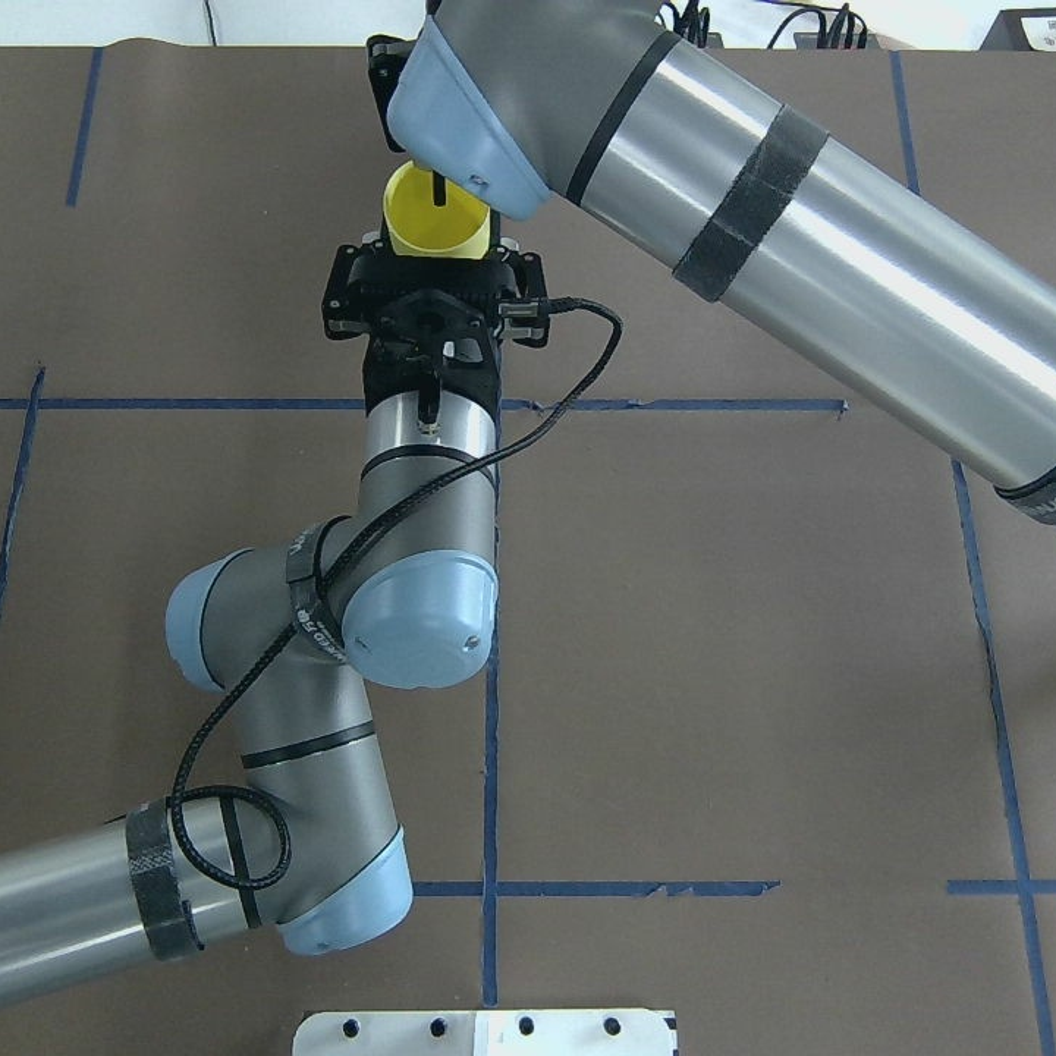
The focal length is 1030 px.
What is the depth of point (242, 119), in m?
1.013
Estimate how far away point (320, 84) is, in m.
1.021
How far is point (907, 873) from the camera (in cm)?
76.5
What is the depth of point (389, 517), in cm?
52.3
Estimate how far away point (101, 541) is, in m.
0.852
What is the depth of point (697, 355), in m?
0.917
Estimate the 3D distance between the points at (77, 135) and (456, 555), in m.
0.736
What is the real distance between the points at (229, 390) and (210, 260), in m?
0.138
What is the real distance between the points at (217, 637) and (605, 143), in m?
0.332
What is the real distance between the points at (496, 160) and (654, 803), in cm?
53.3
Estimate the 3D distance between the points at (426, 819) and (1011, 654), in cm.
48.1
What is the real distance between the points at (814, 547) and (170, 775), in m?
0.545
